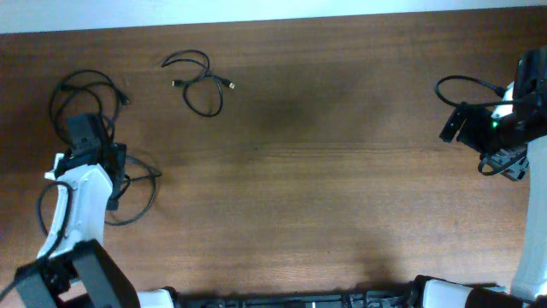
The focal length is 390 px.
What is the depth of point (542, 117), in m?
0.437
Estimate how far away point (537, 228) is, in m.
0.419
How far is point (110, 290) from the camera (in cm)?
43.3
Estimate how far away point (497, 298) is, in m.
0.423
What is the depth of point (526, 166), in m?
0.612
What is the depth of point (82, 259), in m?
0.425
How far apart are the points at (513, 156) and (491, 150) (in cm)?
4.4
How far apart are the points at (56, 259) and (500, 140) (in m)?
0.589
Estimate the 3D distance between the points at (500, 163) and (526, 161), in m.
0.058
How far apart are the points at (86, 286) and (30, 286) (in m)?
0.057
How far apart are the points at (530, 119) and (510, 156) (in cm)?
16.4
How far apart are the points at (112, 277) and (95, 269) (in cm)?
2.4
